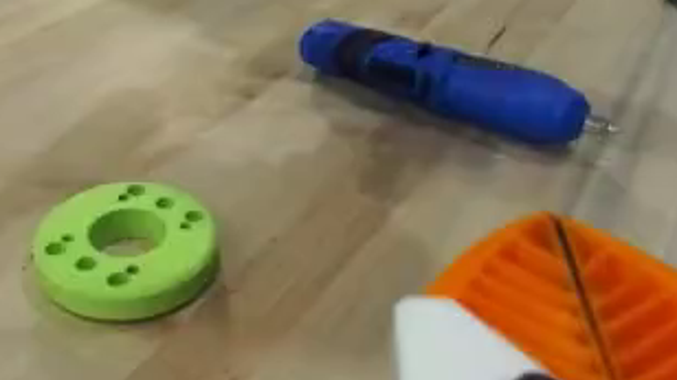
Tell me the distance from the camera to point x=249, y=157.

~19.6 in

What is the Euclidean distance between point x=91, y=115 and point x=3, y=231?

~4.8 in

Report the depth value at point x=420, y=12.

~27.5 in

distance camera point x=253, y=60

~23.6 in

Is point x=3, y=231 more in the foreground than point x=91, y=115? True or false?

true

